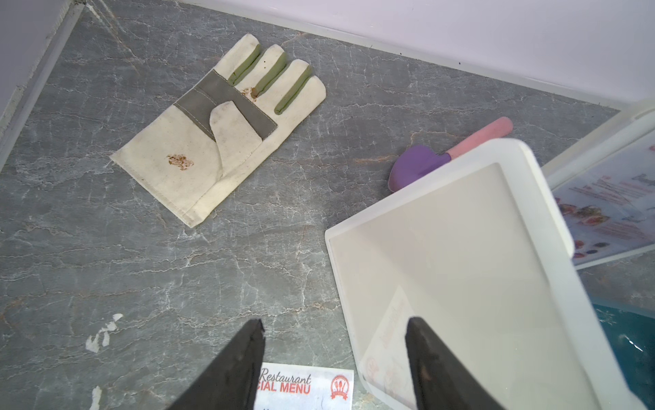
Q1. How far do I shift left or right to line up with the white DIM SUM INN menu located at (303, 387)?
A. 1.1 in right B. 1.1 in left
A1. B. 1.1 in left

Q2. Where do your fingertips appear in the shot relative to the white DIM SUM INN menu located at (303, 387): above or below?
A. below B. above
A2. B. above

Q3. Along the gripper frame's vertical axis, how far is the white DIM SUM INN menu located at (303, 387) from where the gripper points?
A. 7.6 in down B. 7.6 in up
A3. A. 7.6 in down

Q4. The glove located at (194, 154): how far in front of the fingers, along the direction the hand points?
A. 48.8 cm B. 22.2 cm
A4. B. 22.2 cm

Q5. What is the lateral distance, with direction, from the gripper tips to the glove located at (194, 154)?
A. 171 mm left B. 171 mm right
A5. A. 171 mm left

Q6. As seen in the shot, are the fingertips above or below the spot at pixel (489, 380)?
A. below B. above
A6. B. above

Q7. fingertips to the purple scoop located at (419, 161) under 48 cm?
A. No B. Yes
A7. B. Yes

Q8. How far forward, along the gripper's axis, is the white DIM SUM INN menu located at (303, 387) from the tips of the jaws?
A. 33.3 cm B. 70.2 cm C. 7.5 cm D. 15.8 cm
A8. C. 7.5 cm

